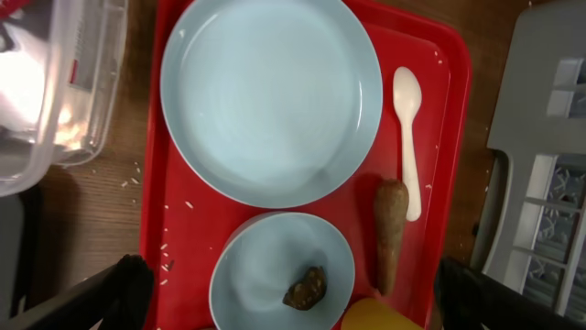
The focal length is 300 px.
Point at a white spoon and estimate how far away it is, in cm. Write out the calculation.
Location: (406, 83)
Edge pixels: (407, 68), (407, 218)
Apparent size = 218 - 68 = 150 px
Physical size: about 15.3 cm
Distance from the camera = focal length * physical size / apparent size = 300 * 15.3 / 150 = 30.6 cm
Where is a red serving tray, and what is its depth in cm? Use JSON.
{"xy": [417, 44], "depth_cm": 29.6}
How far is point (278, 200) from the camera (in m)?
0.26
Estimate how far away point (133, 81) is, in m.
0.23
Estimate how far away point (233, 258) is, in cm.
26.2
